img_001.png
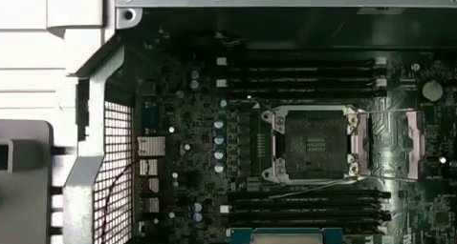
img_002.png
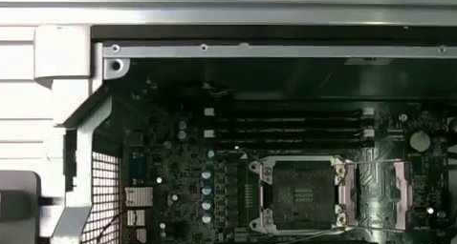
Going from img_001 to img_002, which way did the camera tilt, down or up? up
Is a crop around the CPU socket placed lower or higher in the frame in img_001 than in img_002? higher
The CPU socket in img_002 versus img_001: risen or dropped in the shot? dropped
